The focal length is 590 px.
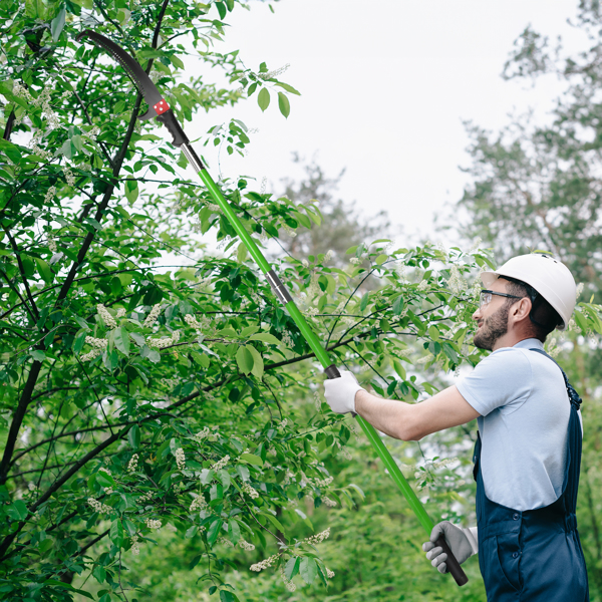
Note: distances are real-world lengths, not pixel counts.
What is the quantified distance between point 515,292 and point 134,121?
1.98 metres

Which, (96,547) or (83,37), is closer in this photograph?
(83,37)

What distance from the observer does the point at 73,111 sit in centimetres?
332

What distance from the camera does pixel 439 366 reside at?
2998 mm

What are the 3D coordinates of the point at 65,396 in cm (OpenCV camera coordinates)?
(-142, 58, 357)

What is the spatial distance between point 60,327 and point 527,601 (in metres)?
2.21

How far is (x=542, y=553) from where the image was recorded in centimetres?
178

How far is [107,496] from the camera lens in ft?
7.86

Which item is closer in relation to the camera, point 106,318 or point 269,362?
point 106,318

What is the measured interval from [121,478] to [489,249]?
6.60ft

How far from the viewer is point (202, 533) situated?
2.56 meters

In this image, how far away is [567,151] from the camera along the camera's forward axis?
1599cm

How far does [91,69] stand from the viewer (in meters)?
3.22

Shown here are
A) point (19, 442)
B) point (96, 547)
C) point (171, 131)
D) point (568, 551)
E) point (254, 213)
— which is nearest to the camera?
point (568, 551)

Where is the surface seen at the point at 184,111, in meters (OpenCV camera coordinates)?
(-0.64, -1.03, 3.21)

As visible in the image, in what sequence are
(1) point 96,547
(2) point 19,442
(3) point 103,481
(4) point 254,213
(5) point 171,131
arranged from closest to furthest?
1. (3) point 103,481
2. (5) point 171,131
3. (4) point 254,213
4. (2) point 19,442
5. (1) point 96,547

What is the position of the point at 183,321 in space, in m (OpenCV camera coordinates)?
(-0.62, 0.11, 3.12)

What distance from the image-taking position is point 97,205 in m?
3.09

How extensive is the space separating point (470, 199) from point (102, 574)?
58.1ft

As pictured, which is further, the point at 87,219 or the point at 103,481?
the point at 87,219

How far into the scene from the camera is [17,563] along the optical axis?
9.24 ft

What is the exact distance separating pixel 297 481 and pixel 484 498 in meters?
1.43

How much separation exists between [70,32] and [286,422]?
2152mm
